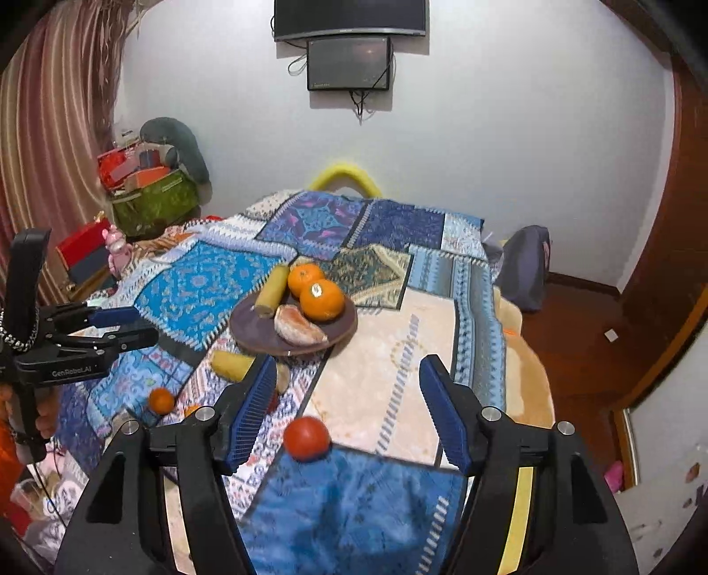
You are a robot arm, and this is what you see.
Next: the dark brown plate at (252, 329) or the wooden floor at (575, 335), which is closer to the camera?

The dark brown plate

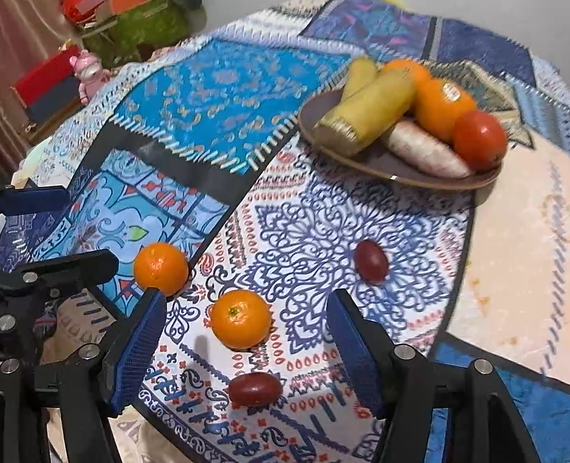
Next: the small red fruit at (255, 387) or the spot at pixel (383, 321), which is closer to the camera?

The small red fruit at (255, 387)

